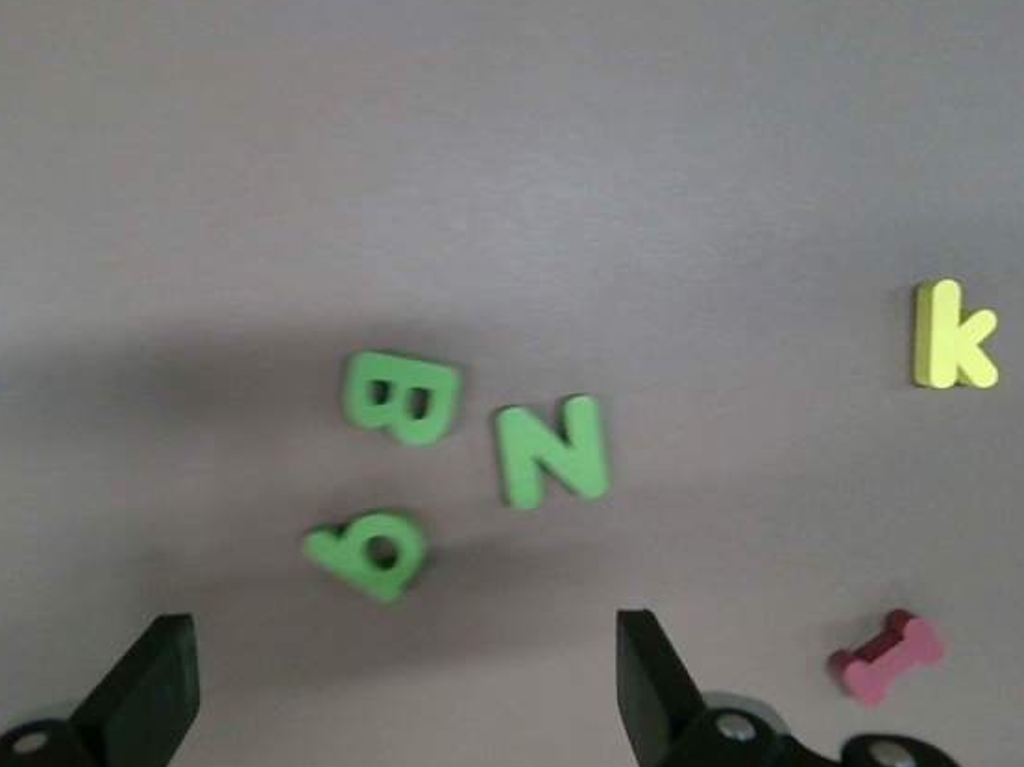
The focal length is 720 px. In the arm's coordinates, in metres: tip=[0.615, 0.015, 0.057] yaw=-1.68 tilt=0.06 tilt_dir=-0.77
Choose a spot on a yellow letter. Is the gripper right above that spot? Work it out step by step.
Yellow letter: pixel (950, 335)
Where the gripper would land: (411, 548)
Error right in the picture ~ 0.167 m
Error up in the picture ~ 0.062 m
Picture right, in the arm's axes = (cos(yaw), sin(yaw)) = (cos(-1.68), sin(-1.68)) = (-0.109, -0.994)
Picture up, in the arm's axes = (-sin(yaw), cos(yaw)) = (0.994, -0.109)
Move = error right * picture right + error up * picture up = 0.167 * (-0.109, -0.994) + 0.062 * (0.994, -0.109) = (0.043, -0.173) m
New position = tip + move = (0.615, 0.015) + (0.043, -0.173) = (0.658, -0.158) m
Length of the move = sqrt(0.043**2 + (-0.173)**2) = 0.178 m
Lined up (within 0.02 m)? 0.178 >= 0.02, so no
